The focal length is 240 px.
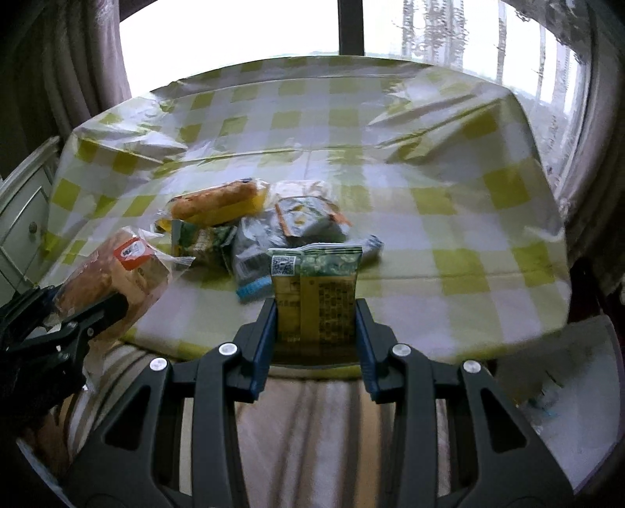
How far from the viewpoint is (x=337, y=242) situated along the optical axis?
229 mm

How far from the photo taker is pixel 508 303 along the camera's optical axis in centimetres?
17.2

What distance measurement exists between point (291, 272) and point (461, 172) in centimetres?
29.1

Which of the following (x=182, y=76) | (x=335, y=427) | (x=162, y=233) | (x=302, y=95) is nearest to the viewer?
(x=335, y=427)

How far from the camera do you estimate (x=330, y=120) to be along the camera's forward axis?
1.340 feet

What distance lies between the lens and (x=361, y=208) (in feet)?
0.903

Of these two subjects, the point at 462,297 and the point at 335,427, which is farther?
the point at 462,297

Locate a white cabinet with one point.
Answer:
[24, 219]

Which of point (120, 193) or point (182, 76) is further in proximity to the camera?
point (182, 76)

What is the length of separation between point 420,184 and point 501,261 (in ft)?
0.490

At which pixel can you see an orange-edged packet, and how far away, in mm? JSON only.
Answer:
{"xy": [309, 217], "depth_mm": 225}

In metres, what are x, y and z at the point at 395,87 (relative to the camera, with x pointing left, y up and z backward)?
(-0.170, 0.337, -0.418)

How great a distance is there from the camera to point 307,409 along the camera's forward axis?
12.2 cm

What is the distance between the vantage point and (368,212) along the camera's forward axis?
26.9 cm

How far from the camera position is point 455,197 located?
274 millimetres

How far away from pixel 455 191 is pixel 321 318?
10.64 inches

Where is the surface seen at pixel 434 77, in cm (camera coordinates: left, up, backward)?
(-25.6, 35.9, -38.0)

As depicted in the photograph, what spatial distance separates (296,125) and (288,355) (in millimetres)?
411

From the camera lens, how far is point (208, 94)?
18.50 inches
